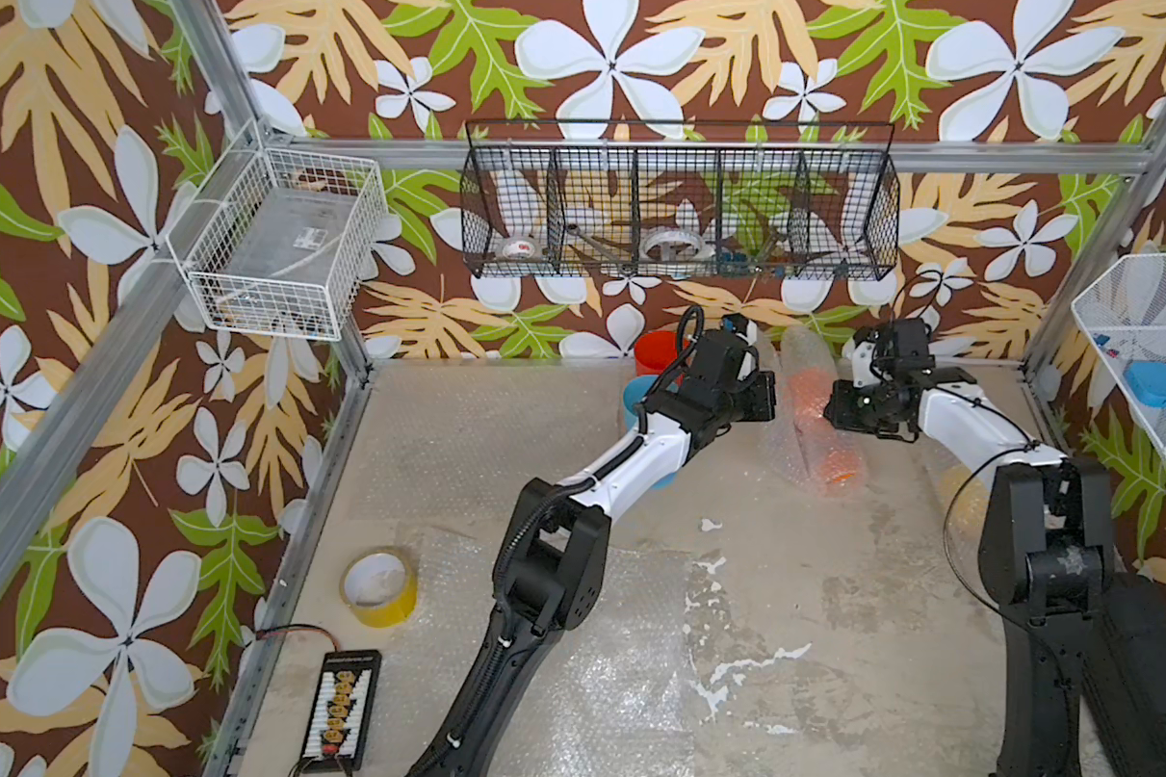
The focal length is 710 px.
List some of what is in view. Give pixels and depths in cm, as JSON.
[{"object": "blue object in basket", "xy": [1158, 384], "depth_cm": 83.4}, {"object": "white wire basket", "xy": [282, 241], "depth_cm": 87.5}, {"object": "white tape roll in basket", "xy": [670, 235], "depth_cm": 100.0}, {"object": "black wire basket", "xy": [586, 198], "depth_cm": 101.9}]
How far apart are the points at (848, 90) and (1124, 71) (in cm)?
34.2
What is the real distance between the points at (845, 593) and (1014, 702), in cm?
31.3
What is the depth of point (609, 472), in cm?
71.0
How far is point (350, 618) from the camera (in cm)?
92.9
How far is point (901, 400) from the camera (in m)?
0.81
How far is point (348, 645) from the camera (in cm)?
91.1
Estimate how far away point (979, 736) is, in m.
0.85
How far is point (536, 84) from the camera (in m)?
0.89
